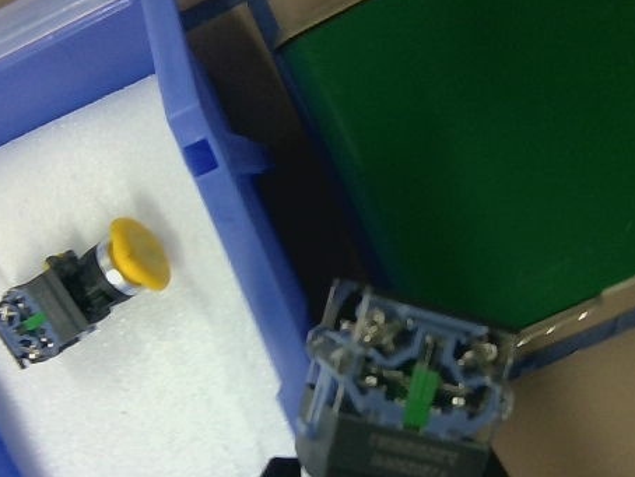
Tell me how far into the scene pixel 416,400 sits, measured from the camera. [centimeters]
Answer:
12.8 centimeters
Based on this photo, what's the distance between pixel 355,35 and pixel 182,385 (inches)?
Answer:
7.4 inches
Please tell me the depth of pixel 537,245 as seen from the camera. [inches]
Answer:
10.7 inches
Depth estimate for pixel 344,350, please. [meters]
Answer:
0.132 meters
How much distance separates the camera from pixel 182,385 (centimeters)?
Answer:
32.9 centimeters
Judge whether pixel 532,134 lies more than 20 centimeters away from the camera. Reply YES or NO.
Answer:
YES
